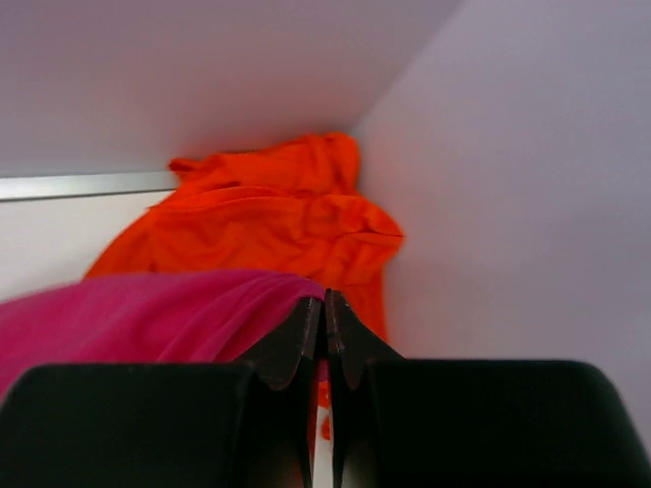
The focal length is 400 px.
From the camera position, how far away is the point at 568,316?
0.803 ft

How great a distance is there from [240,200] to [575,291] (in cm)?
27.8

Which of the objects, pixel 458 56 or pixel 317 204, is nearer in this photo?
pixel 458 56

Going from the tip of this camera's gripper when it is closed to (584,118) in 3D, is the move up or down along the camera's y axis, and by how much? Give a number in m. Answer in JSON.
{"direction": "up", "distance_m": 0.090}

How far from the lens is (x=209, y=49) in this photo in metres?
0.267

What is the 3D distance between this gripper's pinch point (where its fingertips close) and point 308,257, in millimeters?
250

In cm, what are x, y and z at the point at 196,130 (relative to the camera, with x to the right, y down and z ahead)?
(-11.4, -10.2, 36.5)

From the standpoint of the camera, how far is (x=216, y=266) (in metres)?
0.379

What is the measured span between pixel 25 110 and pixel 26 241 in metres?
0.125

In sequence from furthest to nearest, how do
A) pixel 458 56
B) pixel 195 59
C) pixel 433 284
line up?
pixel 433 284 → pixel 458 56 → pixel 195 59

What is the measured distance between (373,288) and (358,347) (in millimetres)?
332

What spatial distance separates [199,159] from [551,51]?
1.053 ft

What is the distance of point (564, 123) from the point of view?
0.761 ft

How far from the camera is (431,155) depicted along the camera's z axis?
33.5 cm

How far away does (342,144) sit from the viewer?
0.406m

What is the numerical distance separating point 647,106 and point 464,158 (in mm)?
121

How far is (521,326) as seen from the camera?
0.277 meters

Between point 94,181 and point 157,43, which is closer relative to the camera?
point 157,43

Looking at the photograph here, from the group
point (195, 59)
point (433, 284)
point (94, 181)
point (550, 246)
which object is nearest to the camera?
point (550, 246)

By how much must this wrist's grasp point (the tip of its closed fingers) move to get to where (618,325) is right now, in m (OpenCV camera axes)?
(0.164, 0.025, 0.070)

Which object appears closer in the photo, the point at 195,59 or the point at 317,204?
the point at 195,59

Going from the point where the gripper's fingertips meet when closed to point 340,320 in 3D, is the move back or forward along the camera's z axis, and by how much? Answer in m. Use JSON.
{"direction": "back", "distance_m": 0.042}

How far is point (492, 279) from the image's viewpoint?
0.294 metres

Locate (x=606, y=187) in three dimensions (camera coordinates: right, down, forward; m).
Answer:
(0.155, -0.030, 0.216)

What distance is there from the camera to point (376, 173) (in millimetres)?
409

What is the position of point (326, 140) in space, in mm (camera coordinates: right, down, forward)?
(4, -102, 403)

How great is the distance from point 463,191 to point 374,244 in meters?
0.109
